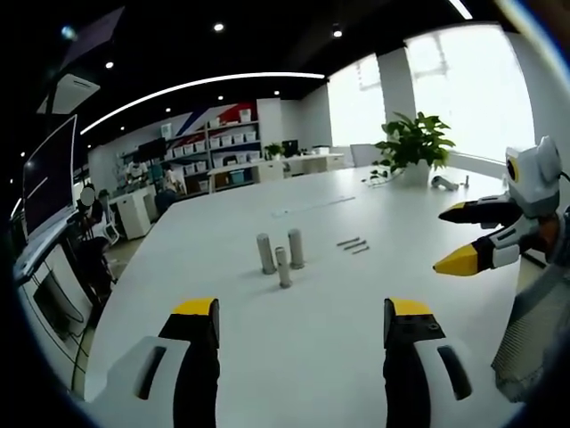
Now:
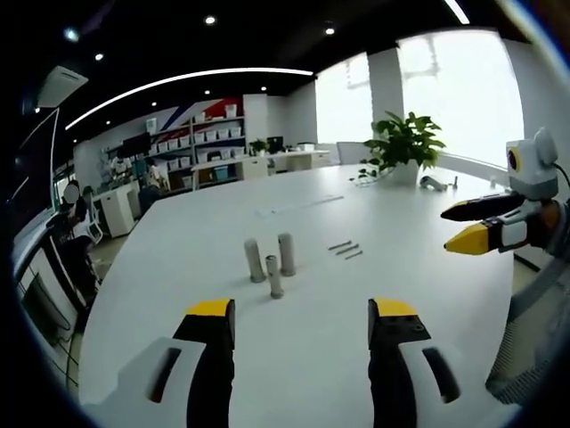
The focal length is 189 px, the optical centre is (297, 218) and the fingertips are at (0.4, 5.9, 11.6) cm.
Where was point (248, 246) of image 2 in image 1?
[260, 240]
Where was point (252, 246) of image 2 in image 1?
[264, 240]
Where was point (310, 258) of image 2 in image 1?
[319, 252]
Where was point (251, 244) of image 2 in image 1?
[263, 239]
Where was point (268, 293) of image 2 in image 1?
[277, 284]
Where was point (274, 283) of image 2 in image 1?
[283, 274]
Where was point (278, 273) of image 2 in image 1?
[287, 266]
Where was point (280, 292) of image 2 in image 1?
[288, 282]
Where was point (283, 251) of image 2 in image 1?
[293, 245]
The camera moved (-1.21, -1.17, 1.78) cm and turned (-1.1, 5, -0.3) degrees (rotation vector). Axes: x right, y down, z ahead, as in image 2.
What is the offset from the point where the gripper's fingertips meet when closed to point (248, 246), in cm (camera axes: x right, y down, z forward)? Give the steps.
Same point in image 1: (260, 240)
Lens distortion: small
Without the rotation = (260, 240) rotated by (1.1, -5, 0.3) degrees = (243, 237)
Parallax in y = 237 − 246 = -9 px, too small to triangulate
Estimated depth ≈ 24.7 cm
Right of the camera ≈ -6.6 cm
Down from the camera ≈ 3.8 cm
Offset = (right, down, depth) − fingertips = (-6.6, 3.8, 24.7) − (0.4, 5.9, 11.6) = (-7.0, -2.1, 13.1) cm
Between the fingers? no
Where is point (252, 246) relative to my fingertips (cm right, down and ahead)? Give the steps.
Same point in image 1: (264, 240)
Lens distortion: small
Without the rotation = (264, 240) rotated by (1.1, -5, 0.3) degrees = (247, 236)
Parallax in y = 236 − 246 = -10 px
Pixels from centre = 236 − 218 = 18 px
Depth = (focal length × move down − pixels from centre × move ahead) / parallax = (189 × (-1.17) − 18 × 1.78) / (-10) = (-221.13 − 32.04) / (-10) = -253.17 / (-10) = 25.3 cm
Right of the camera = (x − centre x) × depth / focal length = (252 − 297) × 25.3 / 189 = -6.0 cm
Down from the camera = (y − centre y) × depth / focal length = (246 − 218) × 25.3 / 189 = 3.7 cm
Offset = (right, down, depth) − fingertips = (-6.0, 3.7, 25.3) − (0.4, 5.9, 11.6) = (-6.4, -2.2, 13.7) cm
Between the fingers? no
